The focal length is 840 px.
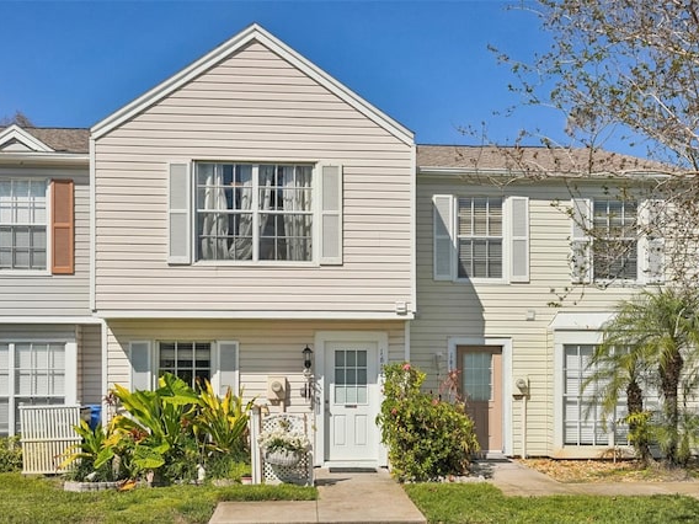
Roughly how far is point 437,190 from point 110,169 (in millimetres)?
5521

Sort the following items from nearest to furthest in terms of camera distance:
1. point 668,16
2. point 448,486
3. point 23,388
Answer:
point 668,16, point 448,486, point 23,388

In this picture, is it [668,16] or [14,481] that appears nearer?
[668,16]

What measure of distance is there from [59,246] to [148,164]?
7.89 feet

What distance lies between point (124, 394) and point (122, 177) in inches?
129

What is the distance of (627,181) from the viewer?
1296cm

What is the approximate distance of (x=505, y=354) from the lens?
14840 millimetres

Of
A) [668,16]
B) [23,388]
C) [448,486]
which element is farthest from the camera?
[23,388]

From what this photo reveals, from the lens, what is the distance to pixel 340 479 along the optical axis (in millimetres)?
12539

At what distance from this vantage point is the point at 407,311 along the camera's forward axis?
13.1 metres

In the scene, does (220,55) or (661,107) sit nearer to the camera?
(661,107)

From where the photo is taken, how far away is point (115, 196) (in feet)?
42.2

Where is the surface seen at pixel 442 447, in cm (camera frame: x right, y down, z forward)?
(137, 273, 1240)

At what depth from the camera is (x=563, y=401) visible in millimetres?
14471

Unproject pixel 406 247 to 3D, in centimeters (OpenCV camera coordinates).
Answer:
(90, -22, 1319)

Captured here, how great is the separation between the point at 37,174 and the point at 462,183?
7212mm

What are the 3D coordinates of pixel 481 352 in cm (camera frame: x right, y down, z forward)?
(234, 160, 1490)

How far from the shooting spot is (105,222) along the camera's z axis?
12849 millimetres

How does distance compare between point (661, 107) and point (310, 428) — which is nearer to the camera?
point (661, 107)

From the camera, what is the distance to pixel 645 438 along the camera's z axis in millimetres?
13267

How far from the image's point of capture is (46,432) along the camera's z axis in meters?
12.9

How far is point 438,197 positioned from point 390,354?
299 cm

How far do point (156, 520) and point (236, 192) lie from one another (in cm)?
534
